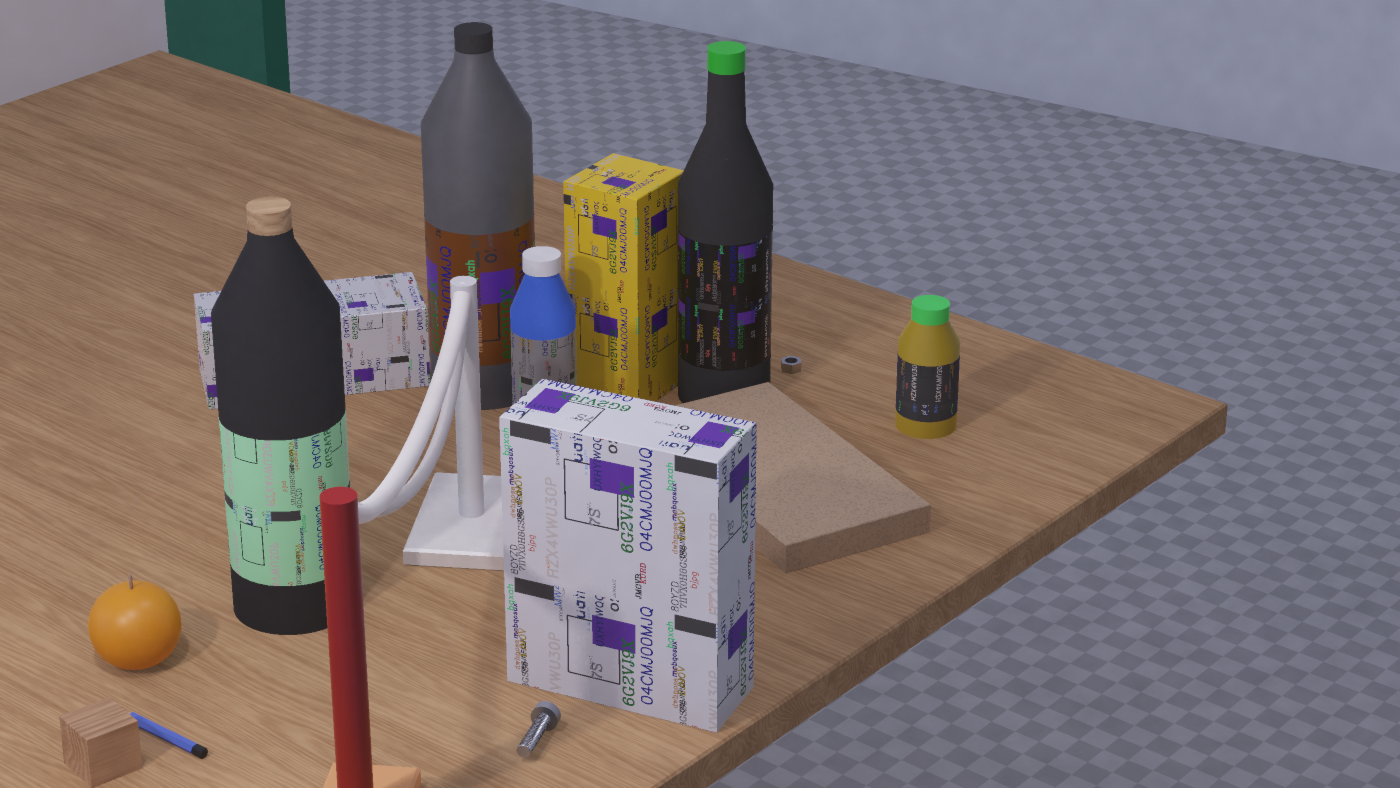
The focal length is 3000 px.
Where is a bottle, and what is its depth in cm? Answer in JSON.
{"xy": [724, 244], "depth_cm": 236.2}
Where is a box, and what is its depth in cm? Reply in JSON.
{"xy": [629, 552], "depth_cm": 197.7}
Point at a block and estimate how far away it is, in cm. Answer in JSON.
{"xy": [100, 742], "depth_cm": 194.0}
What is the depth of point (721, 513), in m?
1.940
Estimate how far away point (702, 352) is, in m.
2.410
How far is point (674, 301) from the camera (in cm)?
243.6
